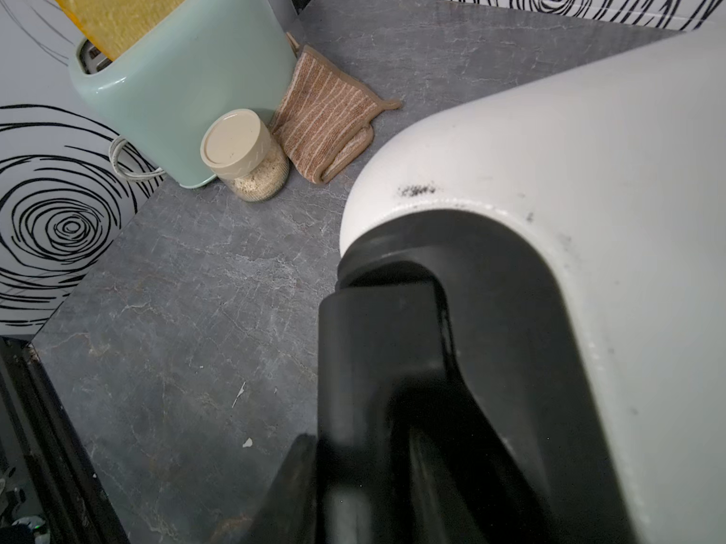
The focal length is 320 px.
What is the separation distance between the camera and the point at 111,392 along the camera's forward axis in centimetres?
37.6

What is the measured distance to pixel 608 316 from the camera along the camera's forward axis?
0.074 m

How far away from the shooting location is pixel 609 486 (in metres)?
0.068

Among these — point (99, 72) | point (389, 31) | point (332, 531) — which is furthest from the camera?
point (389, 31)

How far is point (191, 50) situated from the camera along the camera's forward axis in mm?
326

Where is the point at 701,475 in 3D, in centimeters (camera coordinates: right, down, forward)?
(7.0, 3.9, 6.7)

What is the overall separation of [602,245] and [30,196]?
63.8 cm

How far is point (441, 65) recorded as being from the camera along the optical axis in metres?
0.407

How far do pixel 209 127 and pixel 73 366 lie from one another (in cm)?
33.6

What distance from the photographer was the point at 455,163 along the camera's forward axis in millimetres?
95

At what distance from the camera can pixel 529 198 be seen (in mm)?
84

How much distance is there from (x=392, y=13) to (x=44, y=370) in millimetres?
680

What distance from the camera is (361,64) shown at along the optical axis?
1.480 ft

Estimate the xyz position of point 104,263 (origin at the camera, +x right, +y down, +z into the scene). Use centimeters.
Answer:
(-37.8, -1.2, 46.0)

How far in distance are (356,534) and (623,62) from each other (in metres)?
0.140

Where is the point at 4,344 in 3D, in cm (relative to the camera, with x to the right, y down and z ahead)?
(-53.8, 10.2, 47.3)

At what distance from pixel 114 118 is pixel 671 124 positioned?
0.446 meters

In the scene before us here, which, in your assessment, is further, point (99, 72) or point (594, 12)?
point (594, 12)

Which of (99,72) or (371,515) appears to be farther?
(99,72)

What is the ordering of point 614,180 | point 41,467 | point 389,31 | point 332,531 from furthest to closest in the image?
point 389,31, point 41,467, point 614,180, point 332,531

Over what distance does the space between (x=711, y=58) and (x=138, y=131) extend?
44.9 centimetres

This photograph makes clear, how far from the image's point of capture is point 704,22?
0.321 meters

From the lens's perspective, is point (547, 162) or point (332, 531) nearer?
point (332, 531)
